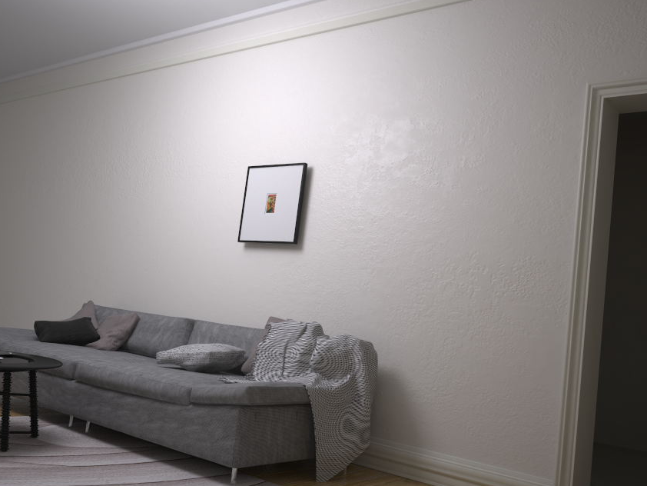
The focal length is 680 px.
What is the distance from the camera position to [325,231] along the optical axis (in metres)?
4.64

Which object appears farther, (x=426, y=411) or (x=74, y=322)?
(x=74, y=322)

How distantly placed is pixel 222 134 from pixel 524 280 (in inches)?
113

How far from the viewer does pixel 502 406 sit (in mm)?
3619

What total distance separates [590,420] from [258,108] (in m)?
3.27

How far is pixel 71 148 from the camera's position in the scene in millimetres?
7004

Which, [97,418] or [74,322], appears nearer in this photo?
[97,418]

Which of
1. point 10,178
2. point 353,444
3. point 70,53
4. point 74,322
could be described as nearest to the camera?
point 353,444

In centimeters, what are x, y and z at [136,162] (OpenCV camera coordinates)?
(-168, -72, 622)

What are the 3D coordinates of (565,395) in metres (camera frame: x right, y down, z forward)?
(1.23, 0.77, 3.39)

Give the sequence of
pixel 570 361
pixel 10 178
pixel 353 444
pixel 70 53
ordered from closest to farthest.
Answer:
pixel 570 361
pixel 353 444
pixel 70 53
pixel 10 178

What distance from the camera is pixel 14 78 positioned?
26.3 ft

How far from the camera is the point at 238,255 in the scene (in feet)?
16.9

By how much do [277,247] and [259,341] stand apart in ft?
2.98

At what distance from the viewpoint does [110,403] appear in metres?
3.93

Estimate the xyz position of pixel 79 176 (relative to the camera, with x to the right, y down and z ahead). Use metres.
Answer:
(-2.38, -0.65, 6.81)

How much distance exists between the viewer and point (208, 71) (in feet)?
18.9

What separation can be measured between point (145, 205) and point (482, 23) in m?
3.32

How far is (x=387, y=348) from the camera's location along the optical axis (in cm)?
416

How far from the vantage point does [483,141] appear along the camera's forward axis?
3.96 metres

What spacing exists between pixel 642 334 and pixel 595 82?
3.64 m

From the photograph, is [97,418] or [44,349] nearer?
[97,418]

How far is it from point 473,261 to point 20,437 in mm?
2714
